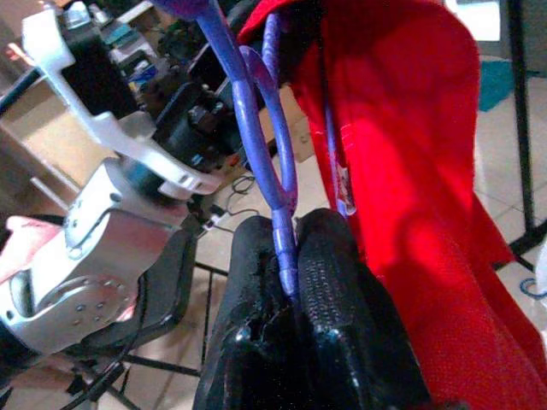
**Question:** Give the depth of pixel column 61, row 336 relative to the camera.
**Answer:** 20.5 cm

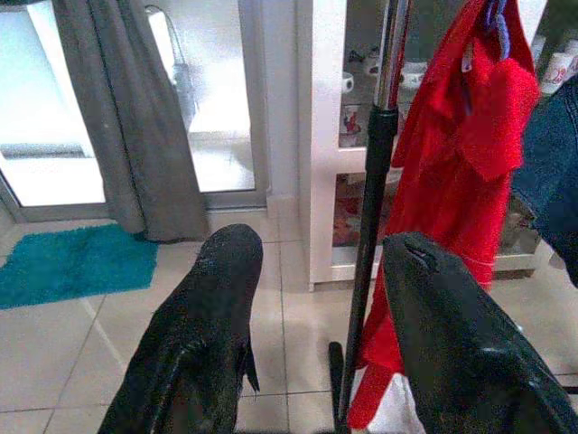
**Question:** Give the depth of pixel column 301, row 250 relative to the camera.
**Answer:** 118.9 cm

